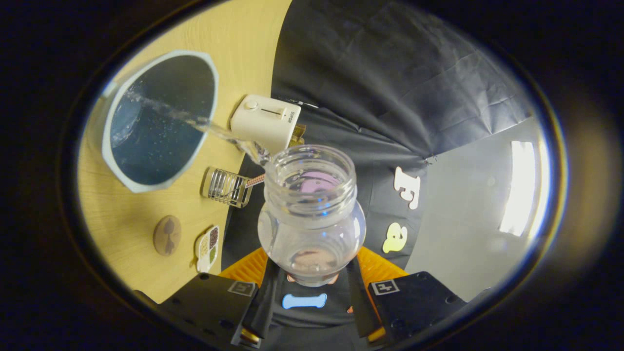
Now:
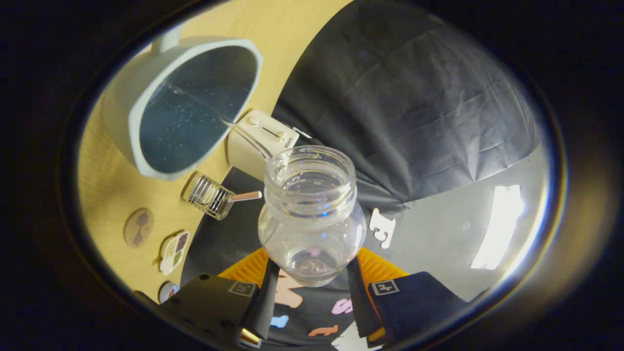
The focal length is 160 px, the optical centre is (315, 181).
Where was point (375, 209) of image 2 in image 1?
[397, 168]
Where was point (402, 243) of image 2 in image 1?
[429, 203]
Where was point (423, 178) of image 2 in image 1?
[440, 132]
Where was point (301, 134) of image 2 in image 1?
[306, 106]
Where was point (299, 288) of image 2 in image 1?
hidden
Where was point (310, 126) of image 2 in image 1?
[313, 96]
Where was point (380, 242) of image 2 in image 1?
[408, 202]
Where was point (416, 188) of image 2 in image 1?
[435, 143]
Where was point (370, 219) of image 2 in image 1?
[394, 178]
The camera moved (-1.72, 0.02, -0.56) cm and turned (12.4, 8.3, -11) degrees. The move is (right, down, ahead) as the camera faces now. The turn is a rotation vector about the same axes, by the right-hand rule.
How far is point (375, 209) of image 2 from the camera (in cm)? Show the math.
In image 1: (397, 168)
Lens distortion: too large to triangulate
Depth by eye ≈ 112.2 cm
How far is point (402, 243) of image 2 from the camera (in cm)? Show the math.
In image 1: (429, 203)
Lens distortion: too large to triangulate
Depth by eye ≈ 108.9 cm
